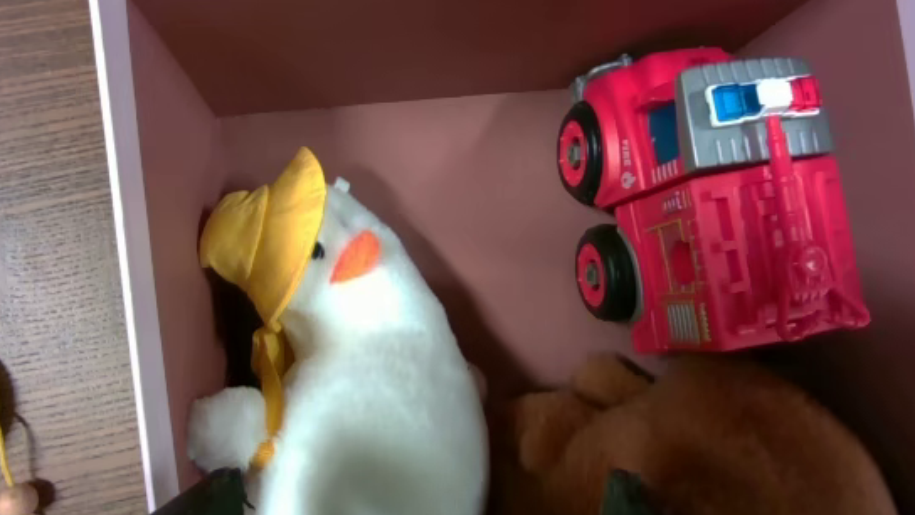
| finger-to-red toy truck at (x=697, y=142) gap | 4 inches |
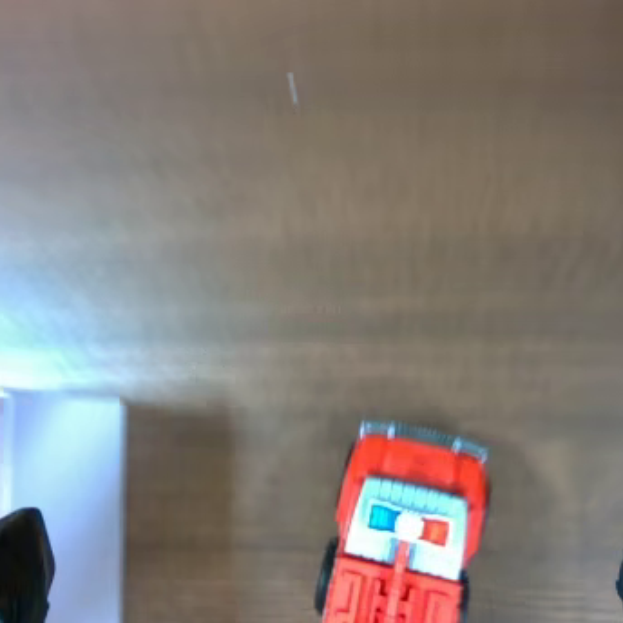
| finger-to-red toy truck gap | 5 inches |
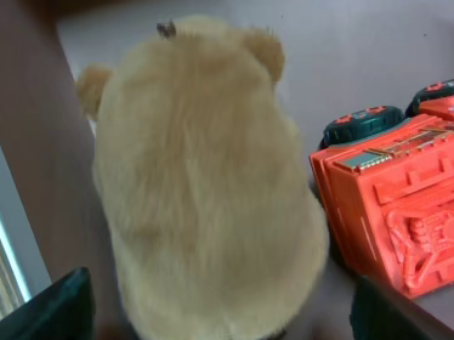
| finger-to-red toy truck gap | 3 inches |
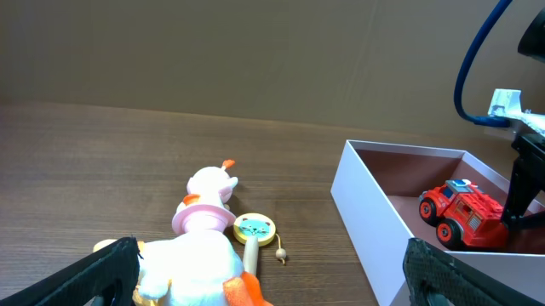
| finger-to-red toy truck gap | 14 inches |
